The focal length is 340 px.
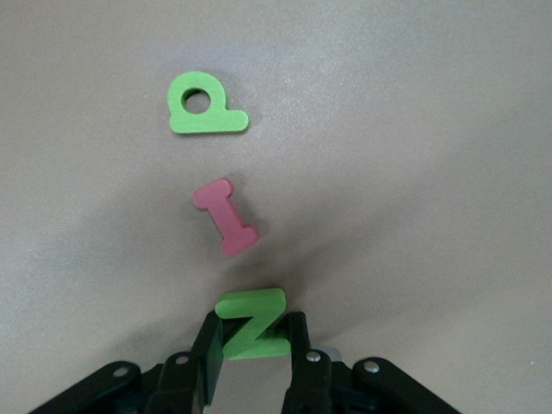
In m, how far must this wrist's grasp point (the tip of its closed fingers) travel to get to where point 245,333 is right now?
0.016

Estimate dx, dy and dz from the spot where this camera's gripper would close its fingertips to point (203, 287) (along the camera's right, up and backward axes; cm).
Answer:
(-2.3, 2.4, 1.2)

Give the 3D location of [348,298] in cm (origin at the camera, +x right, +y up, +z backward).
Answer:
(3.3, -4.2, -15.5)

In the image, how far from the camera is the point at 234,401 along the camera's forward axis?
0.529 feet

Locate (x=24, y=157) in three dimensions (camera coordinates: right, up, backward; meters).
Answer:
(-0.109, 0.022, -0.142)

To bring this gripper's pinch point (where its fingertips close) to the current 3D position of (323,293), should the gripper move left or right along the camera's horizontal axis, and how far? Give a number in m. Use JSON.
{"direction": "right", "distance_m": 0.032}

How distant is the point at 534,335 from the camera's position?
160mm

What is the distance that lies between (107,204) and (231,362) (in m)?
0.093

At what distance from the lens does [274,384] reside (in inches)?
6.31

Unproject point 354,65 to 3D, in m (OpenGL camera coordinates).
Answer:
(0.032, 0.060, -0.139)

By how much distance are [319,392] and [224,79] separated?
0.120 metres

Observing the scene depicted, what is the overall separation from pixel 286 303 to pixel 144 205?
0.254 ft

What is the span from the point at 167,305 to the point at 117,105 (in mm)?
91

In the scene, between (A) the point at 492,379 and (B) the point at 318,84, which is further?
(A) the point at 492,379

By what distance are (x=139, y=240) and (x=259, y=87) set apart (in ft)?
0.278

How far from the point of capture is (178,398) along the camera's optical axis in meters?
0.089

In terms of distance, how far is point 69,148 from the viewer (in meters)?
0.142

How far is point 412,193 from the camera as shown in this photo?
148 mm

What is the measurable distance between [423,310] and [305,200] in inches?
3.04

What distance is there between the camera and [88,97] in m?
0.139

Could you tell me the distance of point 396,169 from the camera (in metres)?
0.146

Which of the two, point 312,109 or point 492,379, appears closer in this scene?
point 312,109

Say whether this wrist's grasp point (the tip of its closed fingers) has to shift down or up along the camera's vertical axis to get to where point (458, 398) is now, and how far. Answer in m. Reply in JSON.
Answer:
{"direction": "down", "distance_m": 0.035}

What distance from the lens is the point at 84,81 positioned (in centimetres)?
13.8

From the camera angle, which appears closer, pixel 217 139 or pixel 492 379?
pixel 217 139
